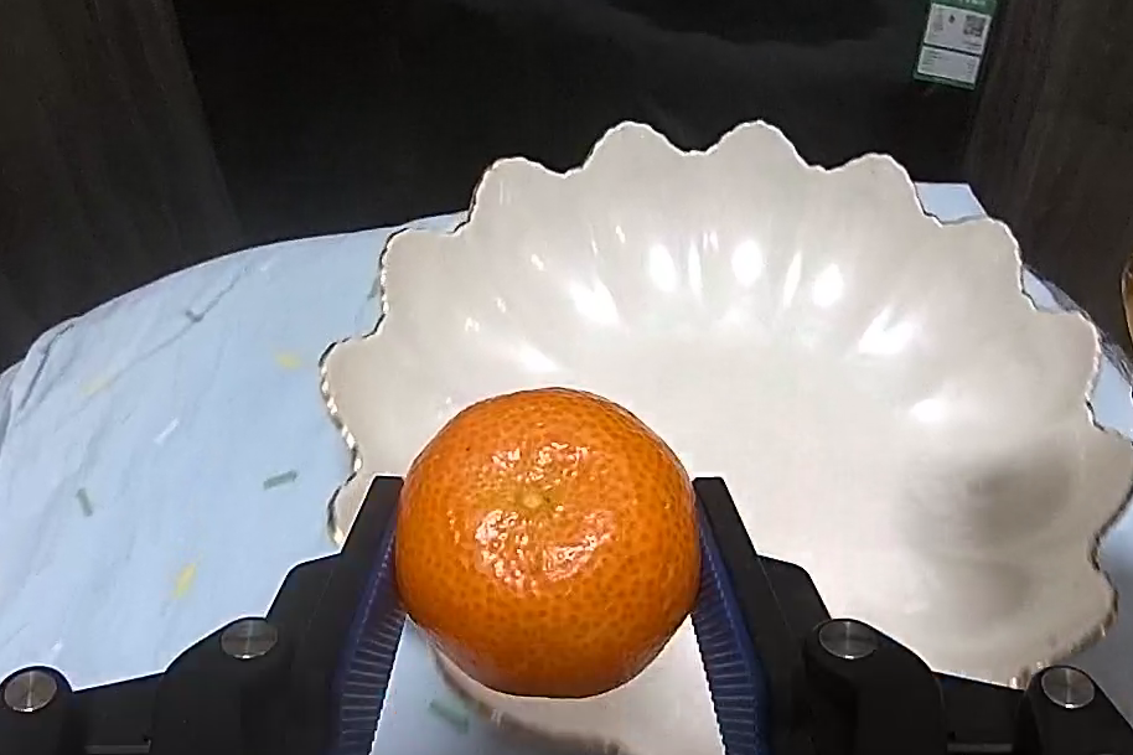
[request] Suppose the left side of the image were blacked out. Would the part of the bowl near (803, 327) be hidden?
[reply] no
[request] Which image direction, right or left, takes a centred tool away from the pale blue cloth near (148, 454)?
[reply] right
